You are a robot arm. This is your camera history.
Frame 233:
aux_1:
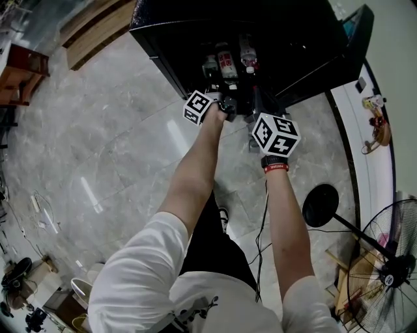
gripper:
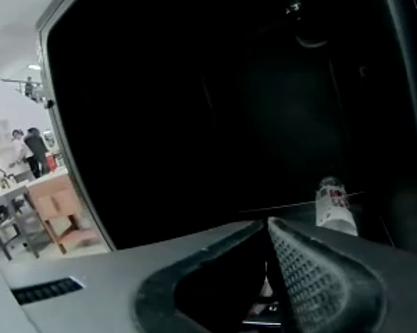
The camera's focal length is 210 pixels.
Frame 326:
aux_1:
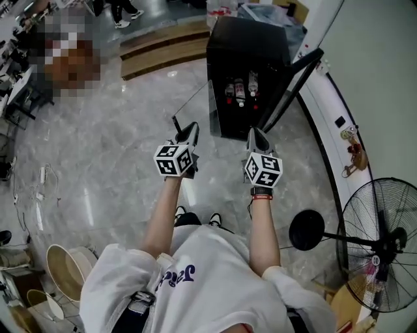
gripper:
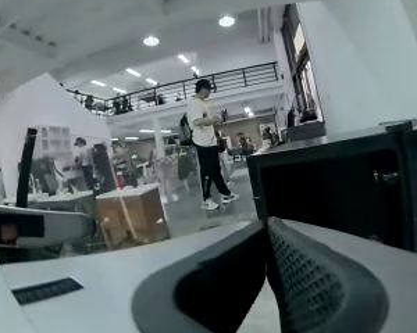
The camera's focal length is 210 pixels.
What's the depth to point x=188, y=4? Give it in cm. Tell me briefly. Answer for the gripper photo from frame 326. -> Close to 226.4 cm.
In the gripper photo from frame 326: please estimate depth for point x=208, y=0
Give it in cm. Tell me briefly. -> I'd estimate 220.2 cm.
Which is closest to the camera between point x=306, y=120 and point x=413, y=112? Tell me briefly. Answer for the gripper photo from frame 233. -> I'd say point x=413, y=112.
